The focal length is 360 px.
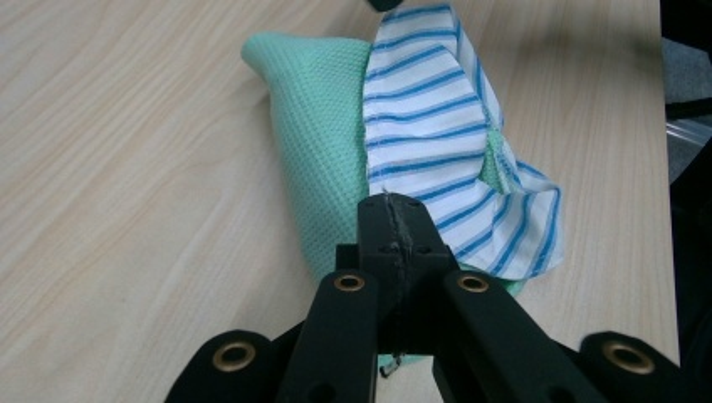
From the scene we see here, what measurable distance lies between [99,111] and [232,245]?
110 mm

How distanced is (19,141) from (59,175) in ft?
0.102

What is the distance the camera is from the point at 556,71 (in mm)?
253

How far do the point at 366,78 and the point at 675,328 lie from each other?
189 millimetres

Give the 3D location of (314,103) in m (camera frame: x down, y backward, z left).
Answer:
(-0.041, -0.151, 0.016)

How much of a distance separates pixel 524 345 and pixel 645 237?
0.635 feet

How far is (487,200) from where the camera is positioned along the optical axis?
0.168 m

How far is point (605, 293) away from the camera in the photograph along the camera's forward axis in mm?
178

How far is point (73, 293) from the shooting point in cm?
15.0

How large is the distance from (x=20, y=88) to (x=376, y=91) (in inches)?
7.64

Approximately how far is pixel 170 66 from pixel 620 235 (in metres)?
0.273

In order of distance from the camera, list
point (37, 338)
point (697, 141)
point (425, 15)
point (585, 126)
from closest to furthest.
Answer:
1. point (37, 338)
2. point (425, 15)
3. point (585, 126)
4. point (697, 141)

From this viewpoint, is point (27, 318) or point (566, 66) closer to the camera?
point (27, 318)

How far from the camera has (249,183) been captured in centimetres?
18.4

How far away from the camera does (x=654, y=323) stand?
0.569 ft

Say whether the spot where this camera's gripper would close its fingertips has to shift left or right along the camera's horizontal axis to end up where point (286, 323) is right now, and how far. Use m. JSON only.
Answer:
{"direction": "left", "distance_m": 0.040}

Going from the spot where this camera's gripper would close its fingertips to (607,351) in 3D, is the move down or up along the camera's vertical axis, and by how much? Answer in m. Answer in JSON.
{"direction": "down", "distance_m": 0.017}

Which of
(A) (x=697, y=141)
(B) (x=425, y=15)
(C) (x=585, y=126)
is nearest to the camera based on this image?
(B) (x=425, y=15)

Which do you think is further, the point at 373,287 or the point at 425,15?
the point at 425,15

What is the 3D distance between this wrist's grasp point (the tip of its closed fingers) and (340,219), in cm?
2.5

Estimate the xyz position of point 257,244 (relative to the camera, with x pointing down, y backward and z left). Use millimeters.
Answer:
(20, -170, 45)

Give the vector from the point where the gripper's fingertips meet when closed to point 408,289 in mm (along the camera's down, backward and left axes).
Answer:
(12, 36, -1)

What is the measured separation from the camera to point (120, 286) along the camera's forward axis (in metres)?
0.154

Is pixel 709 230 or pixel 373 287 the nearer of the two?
pixel 373 287

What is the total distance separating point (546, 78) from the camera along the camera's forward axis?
0.248 meters

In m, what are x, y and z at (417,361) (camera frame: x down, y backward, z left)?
(0.068, -0.152, -0.026)

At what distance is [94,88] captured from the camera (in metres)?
0.201
